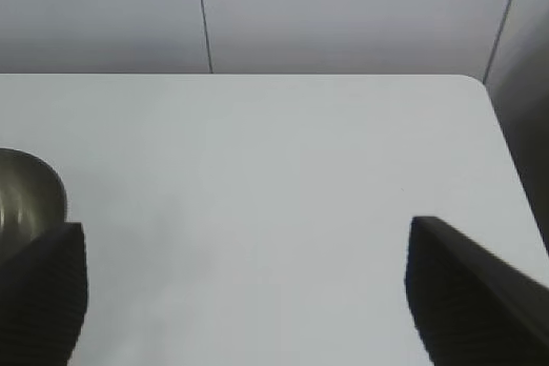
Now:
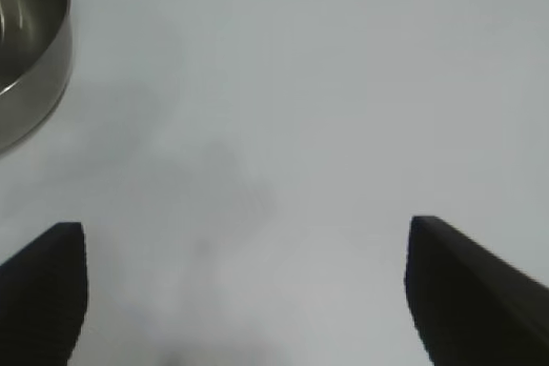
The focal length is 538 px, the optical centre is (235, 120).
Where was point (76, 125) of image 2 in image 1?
hidden
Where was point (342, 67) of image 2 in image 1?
[312, 245]
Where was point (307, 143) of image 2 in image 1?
[287, 328]
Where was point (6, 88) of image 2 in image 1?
hidden
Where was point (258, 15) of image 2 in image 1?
[234, 193]
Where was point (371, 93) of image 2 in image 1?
[341, 271]
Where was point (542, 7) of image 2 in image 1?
[480, 178]
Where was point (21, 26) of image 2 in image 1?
[19, 220]
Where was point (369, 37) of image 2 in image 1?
[334, 213]
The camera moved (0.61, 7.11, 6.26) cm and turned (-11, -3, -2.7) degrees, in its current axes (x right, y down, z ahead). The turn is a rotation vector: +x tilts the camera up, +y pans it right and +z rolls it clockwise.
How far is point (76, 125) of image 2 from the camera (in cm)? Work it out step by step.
In image 1: hidden, so can't triangulate
Depth ≈ 44.0 cm
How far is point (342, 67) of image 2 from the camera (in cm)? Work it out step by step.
In image 1: (312, 245)
Lens distortion: small
With the camera's turn undone = (312, 245) rotated by (11, 3, 2.7) degrees = (335, 144)
Parallax in y = 144 - 67 = 77 px
Pixels from centre = 144 - 120 = 24 px
Depth = (focal length × move down - pixels from centre × move ahead) / parallax = (538 × 7.11 - 24 × 6.26) / 77 = (3825.18 - 150.24) / 77 = 3674.94 / 77 = 47.7 cm
